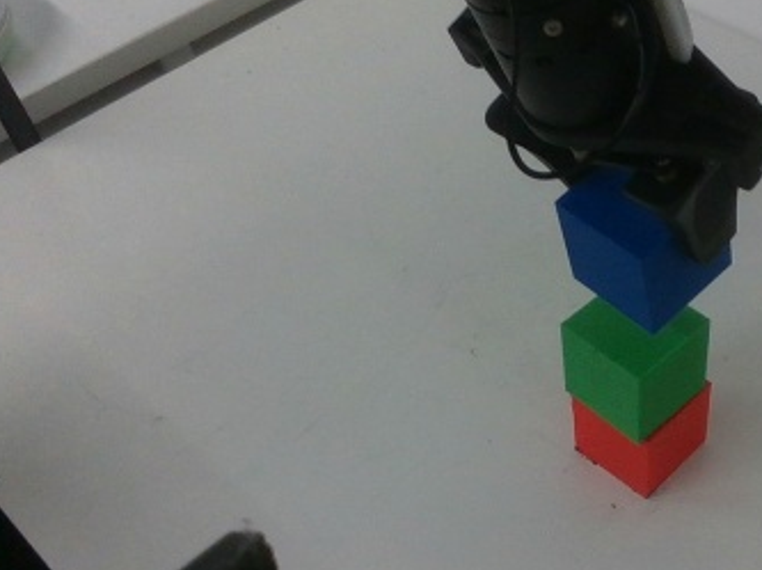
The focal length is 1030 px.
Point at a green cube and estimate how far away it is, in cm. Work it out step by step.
Position in the image: (632, 369)
Opposite edges: (564, 364), (706, 378)
Apparent span = √((706 - 564)² + (378 - 364)²) = 143 px
True span ≈ 6.8 cm
Depth = focal length · true span / apparent span = 1030 · 6.8 / 143 = 49.0 cm
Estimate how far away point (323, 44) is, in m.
0.818
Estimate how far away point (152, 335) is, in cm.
62.1
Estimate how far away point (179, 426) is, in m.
0.574
